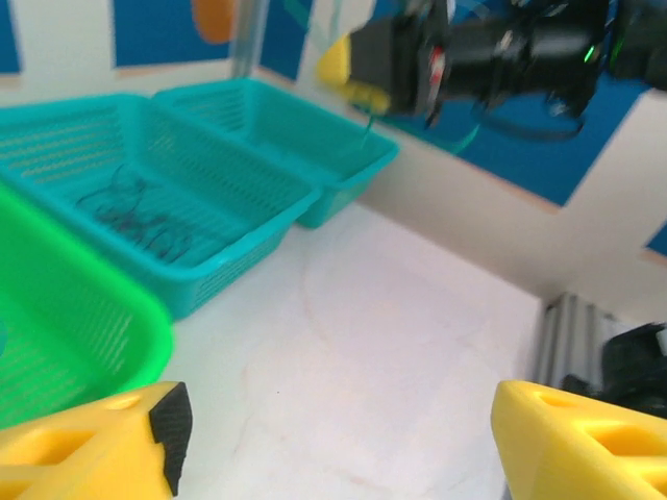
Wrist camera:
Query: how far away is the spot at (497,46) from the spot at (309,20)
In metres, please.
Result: 0.549m.
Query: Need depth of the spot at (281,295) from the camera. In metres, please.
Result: 0.500m.
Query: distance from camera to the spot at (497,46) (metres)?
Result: 0.280m.
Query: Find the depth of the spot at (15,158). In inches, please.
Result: 19.0in.
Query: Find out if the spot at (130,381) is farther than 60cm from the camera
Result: No.
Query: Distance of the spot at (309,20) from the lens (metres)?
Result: 0.730m.
